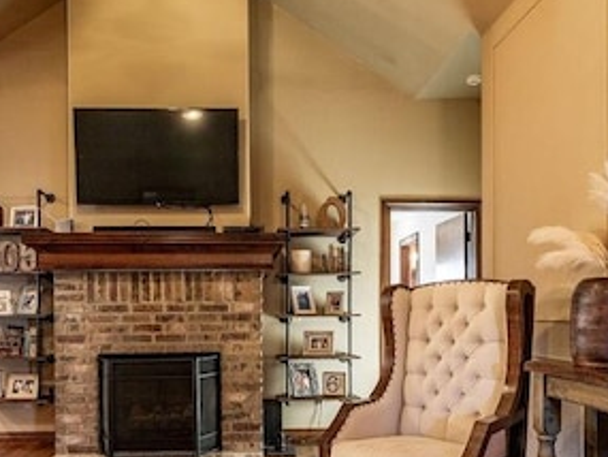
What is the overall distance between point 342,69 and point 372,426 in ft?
11.4

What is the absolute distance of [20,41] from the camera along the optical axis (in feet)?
16.9

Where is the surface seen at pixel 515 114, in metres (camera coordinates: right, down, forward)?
(1.13, -0.60, 3.53)

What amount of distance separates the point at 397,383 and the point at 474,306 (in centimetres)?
54

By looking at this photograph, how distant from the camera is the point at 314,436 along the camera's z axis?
487 centimetres

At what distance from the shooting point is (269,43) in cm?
544

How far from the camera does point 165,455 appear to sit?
4.00 m

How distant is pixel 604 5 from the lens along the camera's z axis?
273 centimetres

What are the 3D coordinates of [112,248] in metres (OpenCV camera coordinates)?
(-1.37, 0.15, 4.22)

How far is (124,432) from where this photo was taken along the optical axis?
13.1 ft

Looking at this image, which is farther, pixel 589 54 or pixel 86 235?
pixel 86 235

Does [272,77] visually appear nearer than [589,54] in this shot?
No

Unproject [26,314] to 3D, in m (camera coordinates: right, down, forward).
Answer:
(-2.25, 0.70, 4.68)

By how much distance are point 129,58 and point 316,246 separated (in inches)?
82.5

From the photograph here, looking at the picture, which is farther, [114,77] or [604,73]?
[114,77]

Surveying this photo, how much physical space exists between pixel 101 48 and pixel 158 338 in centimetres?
225

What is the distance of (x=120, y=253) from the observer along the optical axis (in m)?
4.24

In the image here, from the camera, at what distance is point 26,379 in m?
4.68

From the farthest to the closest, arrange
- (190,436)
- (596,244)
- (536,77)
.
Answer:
(190,436) > (536,77) > (596,244)

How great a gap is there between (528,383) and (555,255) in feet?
1.93

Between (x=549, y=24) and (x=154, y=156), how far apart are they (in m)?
2.69

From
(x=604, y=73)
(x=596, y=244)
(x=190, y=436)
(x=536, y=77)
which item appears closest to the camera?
(x=596, y=244)

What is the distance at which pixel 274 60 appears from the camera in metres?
5.42
